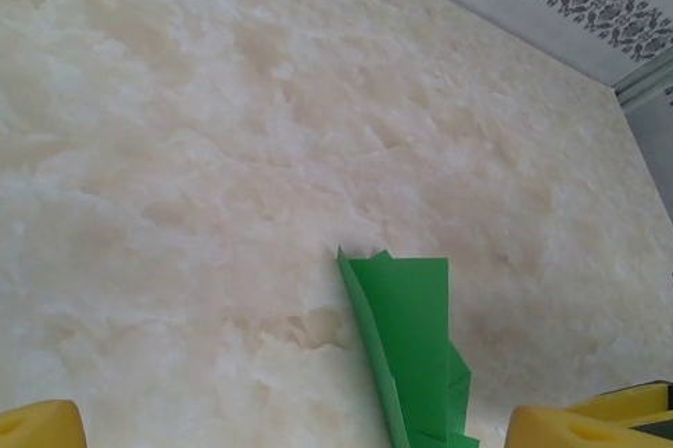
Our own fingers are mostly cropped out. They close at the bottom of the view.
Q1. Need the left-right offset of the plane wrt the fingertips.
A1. 7.2 centimeters to the right

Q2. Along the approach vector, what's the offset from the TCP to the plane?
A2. 17.7 centimeters

